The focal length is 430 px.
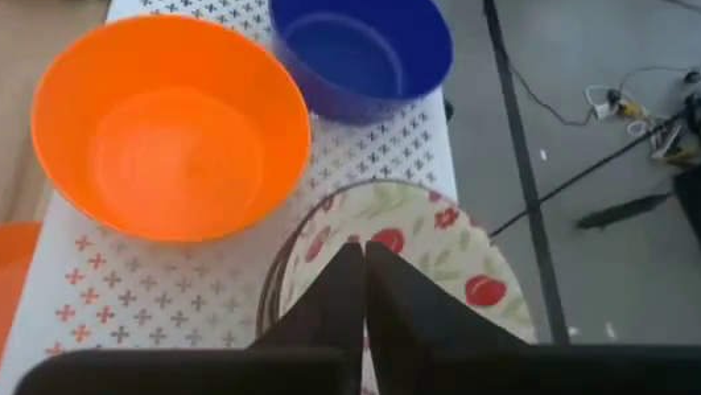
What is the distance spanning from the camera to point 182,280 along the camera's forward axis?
0.20m

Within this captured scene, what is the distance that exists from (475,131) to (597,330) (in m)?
0.82

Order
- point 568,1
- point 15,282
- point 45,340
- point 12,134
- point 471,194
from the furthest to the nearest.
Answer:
point 568,1 > point 471,194 > point 12,134 > point 15,282 > point 45,340

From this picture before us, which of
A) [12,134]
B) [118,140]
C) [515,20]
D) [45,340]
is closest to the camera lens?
[45,340]

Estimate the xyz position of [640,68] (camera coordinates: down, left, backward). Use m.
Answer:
(-0.672, -1.503, -2.285)

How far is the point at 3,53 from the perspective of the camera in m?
0.36

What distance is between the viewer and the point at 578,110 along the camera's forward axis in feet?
6.48

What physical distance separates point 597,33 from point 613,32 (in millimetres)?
133

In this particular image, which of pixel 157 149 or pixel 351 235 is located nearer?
pixel 351 235

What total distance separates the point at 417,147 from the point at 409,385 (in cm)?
22.7

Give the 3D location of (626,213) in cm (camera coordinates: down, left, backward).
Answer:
(5.5, -97.8, -157.7)

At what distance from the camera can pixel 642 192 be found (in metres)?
1.91

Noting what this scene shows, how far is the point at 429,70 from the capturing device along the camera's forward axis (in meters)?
0.28

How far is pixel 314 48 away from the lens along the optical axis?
0.29 metres

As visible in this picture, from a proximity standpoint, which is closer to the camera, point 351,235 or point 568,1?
point 351,235

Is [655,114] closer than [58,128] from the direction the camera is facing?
No

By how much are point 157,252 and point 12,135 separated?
247 millimetres

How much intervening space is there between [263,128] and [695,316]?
2.08 m

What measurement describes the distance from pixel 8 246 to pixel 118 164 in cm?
15.8

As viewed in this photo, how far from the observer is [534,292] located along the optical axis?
1.51 metres

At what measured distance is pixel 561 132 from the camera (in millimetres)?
1877

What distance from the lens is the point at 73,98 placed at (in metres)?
0.19

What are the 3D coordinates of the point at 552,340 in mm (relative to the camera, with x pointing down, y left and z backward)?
(469, -662, -1458)
